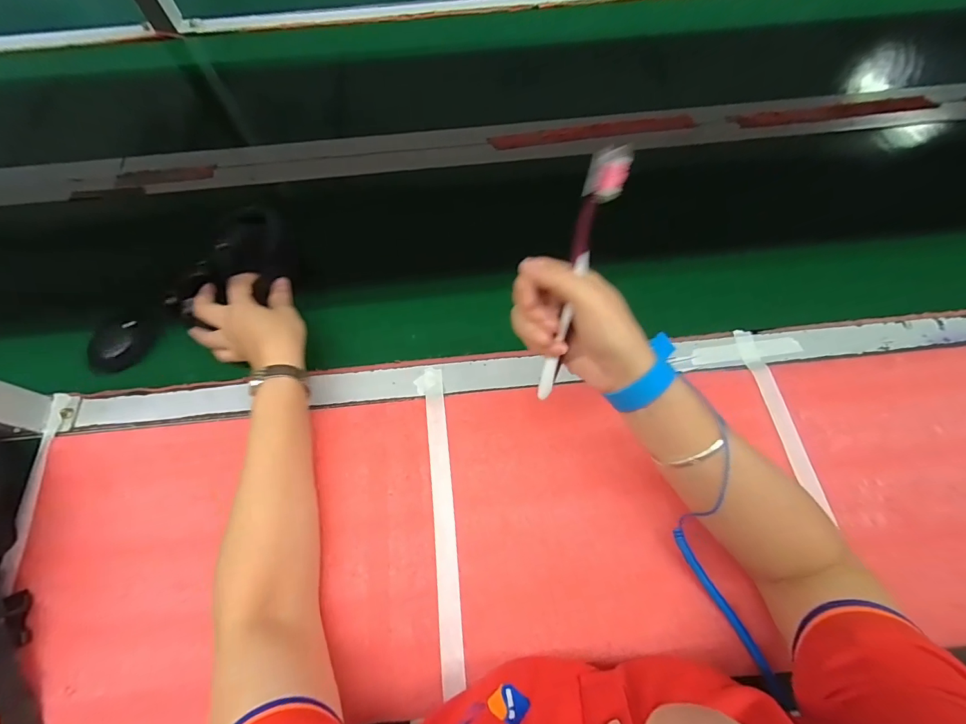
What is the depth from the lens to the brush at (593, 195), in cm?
30.2
